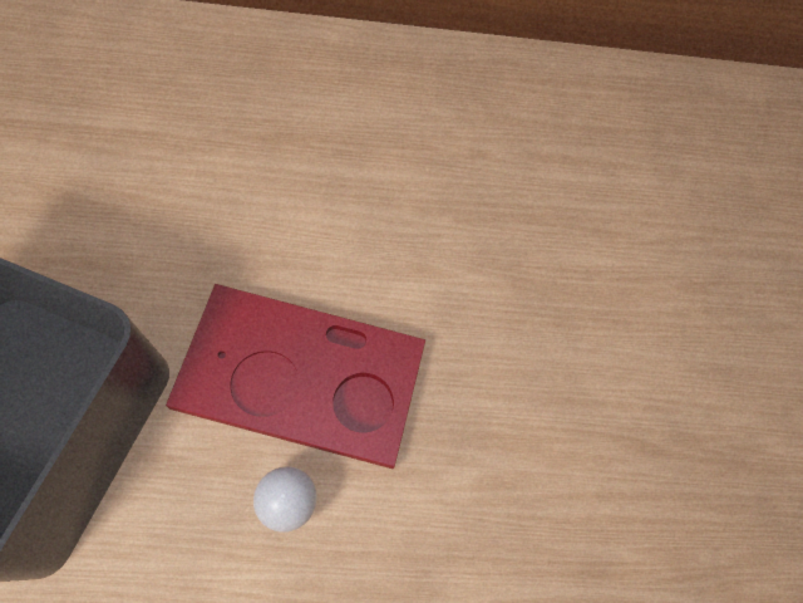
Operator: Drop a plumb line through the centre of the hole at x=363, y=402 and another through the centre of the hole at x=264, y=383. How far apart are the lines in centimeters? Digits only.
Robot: 6.9
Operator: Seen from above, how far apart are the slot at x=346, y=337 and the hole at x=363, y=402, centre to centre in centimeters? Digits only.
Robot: 4.9
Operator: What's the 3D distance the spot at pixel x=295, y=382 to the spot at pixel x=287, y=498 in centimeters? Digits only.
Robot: 8.6
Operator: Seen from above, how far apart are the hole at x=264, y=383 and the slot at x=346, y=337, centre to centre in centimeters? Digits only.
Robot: 6.5
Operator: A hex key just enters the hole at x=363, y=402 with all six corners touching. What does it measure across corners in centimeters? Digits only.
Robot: 4.2
